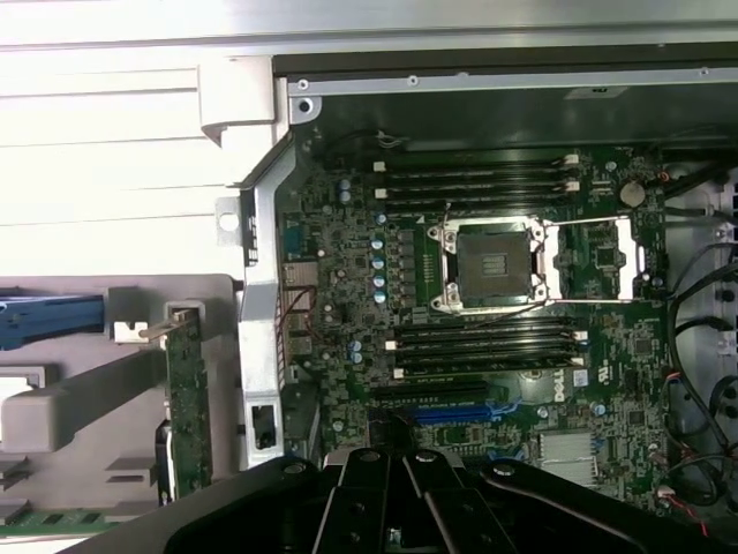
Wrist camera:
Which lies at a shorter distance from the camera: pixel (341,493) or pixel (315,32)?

Pixel (341,493), by the look of it.

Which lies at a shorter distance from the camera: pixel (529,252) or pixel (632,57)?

Pixel (632,57), by the look of it.

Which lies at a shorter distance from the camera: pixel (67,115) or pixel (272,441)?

Pixel (272,441), by the look of it.

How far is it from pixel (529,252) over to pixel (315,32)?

0.247 metres

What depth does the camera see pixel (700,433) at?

0.367 metres, roughly.

